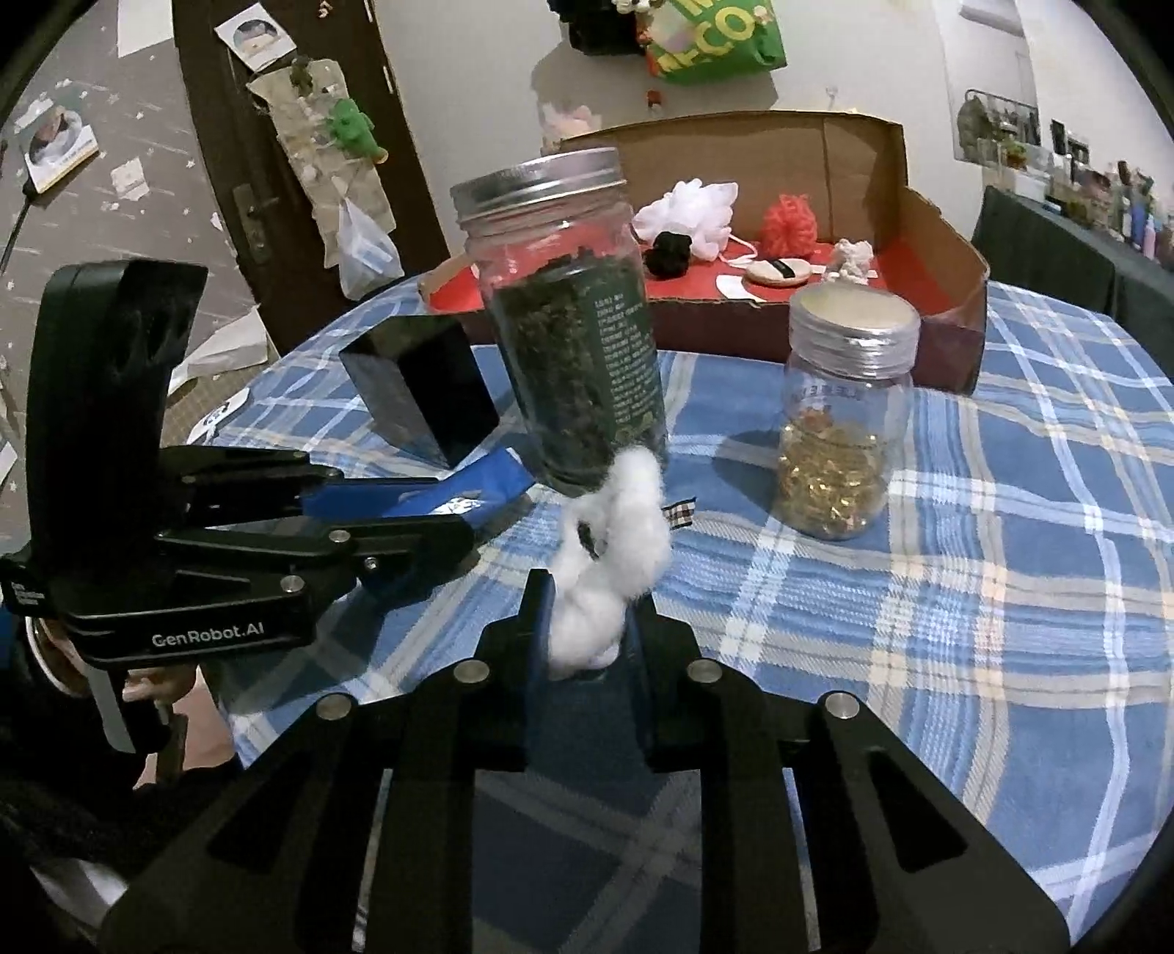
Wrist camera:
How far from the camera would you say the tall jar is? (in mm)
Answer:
136 millimeters
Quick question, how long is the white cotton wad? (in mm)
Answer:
57 millimeters
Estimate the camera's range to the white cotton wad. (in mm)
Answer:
113 millimeters
